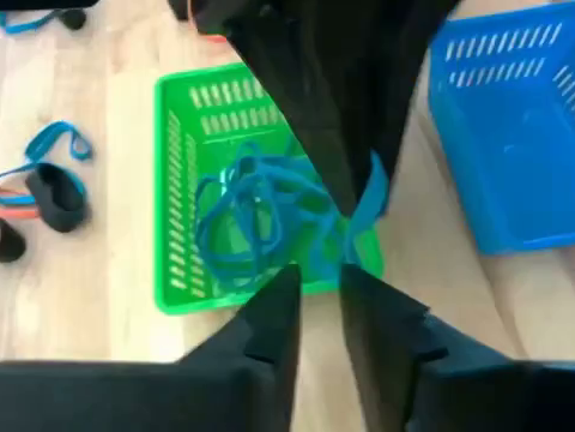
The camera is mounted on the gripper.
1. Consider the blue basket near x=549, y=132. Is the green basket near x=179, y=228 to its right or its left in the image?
left
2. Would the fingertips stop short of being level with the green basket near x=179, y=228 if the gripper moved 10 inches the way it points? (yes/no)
no
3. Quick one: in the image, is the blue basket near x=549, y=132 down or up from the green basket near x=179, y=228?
up
